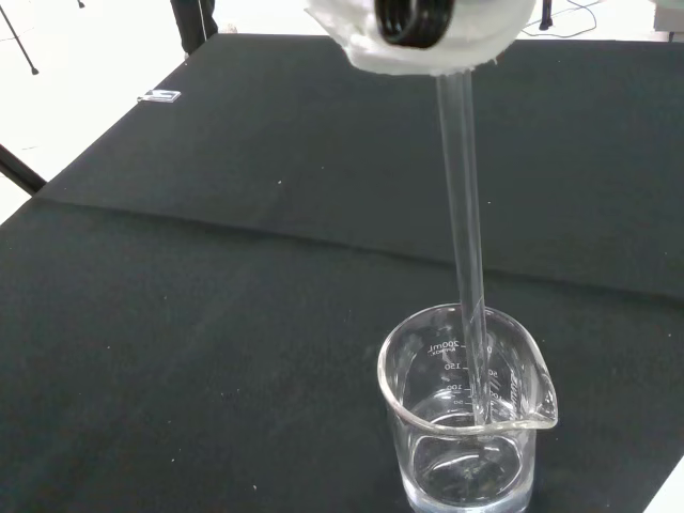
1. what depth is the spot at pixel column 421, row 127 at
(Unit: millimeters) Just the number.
599
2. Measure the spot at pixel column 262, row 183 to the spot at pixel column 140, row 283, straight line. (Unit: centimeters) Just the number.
14.1
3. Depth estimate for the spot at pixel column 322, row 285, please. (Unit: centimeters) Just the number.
46.4
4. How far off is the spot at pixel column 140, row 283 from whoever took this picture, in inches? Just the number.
19.5
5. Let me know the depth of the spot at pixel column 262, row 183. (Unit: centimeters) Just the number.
57.2
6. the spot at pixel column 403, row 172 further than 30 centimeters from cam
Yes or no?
Yes
